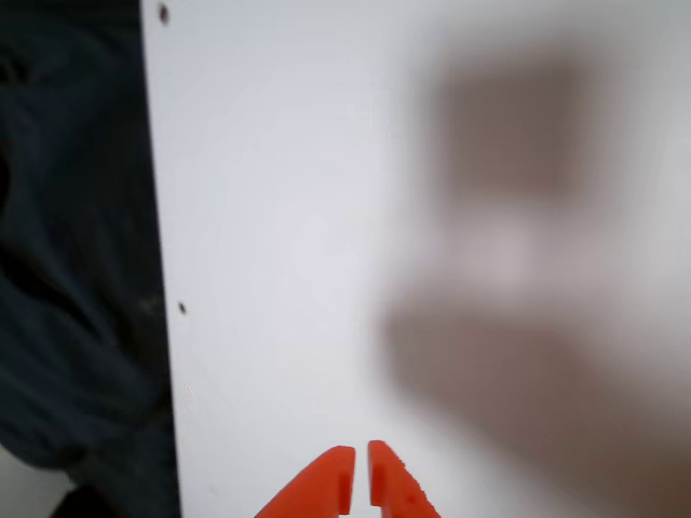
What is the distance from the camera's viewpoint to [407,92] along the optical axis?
0.406 feet

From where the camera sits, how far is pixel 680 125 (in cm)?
9.0

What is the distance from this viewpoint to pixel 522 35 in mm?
104

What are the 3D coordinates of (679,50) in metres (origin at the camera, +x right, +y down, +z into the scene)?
(0.081, -0.052, 0.087)

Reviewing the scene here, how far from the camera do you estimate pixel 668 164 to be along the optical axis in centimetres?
9.3

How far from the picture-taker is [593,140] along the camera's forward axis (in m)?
0.10

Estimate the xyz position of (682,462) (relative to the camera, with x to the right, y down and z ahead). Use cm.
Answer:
(10.1, 5.9, 10.8)

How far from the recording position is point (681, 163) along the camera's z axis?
9.2 cm

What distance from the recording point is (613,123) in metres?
0.10

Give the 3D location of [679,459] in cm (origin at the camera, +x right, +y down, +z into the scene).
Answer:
(10.0, 5.8, 10.9)

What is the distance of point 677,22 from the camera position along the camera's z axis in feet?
0.28

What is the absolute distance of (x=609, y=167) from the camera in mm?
101
